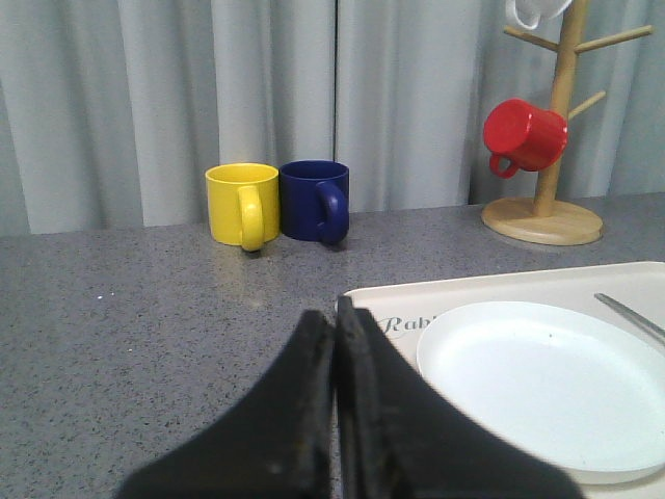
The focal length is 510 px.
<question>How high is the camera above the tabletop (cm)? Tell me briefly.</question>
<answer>The camera is 25.4 cm above the tabletop.</answer>
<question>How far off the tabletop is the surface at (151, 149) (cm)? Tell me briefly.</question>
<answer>Relative to the tabletop, the height of the surface at (151, 149) is 10.3 cm.</answer>
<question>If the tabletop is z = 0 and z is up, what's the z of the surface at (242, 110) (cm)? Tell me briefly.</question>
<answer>The surface at (242, 110) is 14.7 cm above the tabletop.</answer>
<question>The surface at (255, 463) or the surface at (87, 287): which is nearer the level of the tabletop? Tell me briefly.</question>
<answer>Of the surface at (255, 463) and the surface at (87, 287), the surface at (87, 287) is lower.</answer>
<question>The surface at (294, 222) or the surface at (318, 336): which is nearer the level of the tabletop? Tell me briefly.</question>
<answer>Of the surface at (294, 222) and the surface at (318, 336), the surface at (294, 222) is lower.</answer>
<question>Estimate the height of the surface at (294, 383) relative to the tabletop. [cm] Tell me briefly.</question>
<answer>The surface at (294, 383) is 19.9 cm above the tabletop.</answer>
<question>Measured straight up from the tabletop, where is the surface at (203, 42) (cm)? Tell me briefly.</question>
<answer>Measured up from the tabletop, the surface at (203, 42) is at 22.6 cm.</answer>
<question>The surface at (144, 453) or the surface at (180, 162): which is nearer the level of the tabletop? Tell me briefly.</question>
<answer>Of the surface at (144, 453) and the surface at (180, 162), the surface at (144, 453) is lower.</answer>
